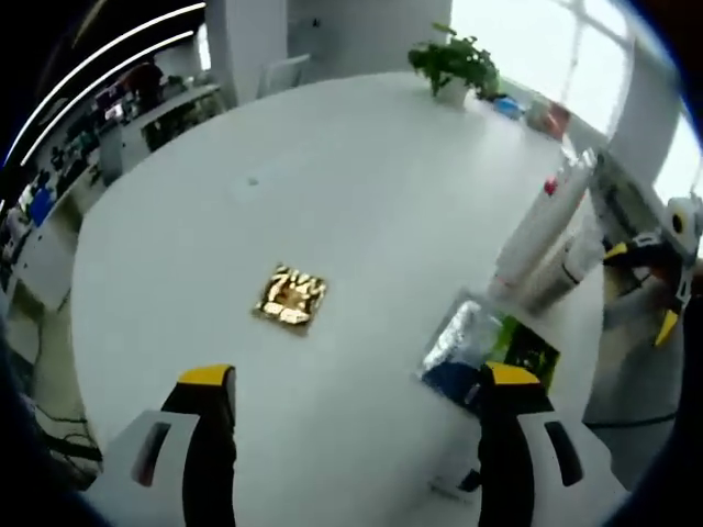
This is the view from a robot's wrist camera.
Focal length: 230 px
At what distance from the camera does point (455, 408) appear, in meters?
Answer:
approx. 0.167 m
What's the depth of point (363, 165) in this frame, in meters?
Answer:
approx. 0.374 m
Depth reading at point (160, 255), in meters?
Answer:
approx. 0.259 m
Is it the case that point (185, 365) lies farther from the camera than point (381, 118)? True or false?
Answer:
false
Point (389, 245) — depth, in meters?
Answer:
approx. 0.273 m
I'd like to know the distance between point (381, 118) and point (435, 362). (in meters)
Answer:
approx. 0.573 m
